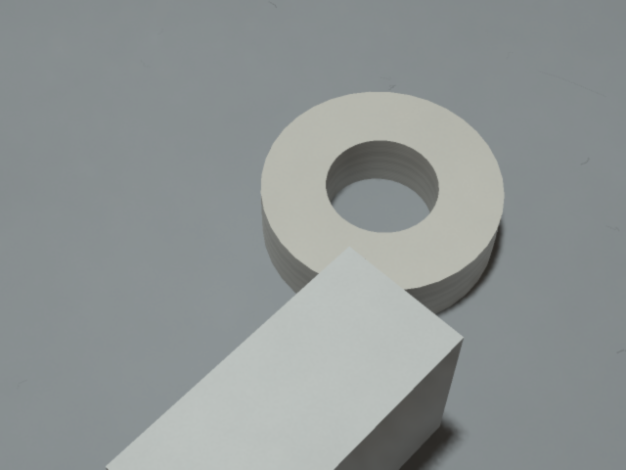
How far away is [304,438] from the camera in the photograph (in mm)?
240

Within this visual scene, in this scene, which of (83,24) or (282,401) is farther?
(83,24)

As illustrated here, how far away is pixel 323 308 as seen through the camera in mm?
257

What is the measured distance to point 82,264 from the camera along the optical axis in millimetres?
321

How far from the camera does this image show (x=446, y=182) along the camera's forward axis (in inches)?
12.42

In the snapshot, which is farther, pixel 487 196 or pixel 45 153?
pixel 45 153

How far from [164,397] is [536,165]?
0.438 feet

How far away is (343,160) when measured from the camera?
0.325 metres

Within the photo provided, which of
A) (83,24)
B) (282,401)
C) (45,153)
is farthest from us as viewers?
(83,24)

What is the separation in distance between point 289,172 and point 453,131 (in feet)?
0.164

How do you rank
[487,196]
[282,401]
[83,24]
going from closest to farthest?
[282,401], [487,196], [83,24]

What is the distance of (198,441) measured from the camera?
0.239 meters

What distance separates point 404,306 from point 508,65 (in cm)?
13.6

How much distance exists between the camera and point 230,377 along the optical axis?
247 mm

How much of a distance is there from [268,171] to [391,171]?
4.1cm

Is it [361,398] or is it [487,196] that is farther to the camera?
[487,196]

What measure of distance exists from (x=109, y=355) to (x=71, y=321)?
0.051 feet

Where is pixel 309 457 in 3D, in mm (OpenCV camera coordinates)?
(-1, 47, 237)

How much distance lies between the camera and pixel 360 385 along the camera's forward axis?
0.809 ft

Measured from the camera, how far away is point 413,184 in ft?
1.098

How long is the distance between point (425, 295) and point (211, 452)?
8.8cm

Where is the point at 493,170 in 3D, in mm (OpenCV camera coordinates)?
(51, -18, 318)

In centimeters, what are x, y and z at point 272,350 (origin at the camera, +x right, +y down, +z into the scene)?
(-0.9, 2.6, 25.1)
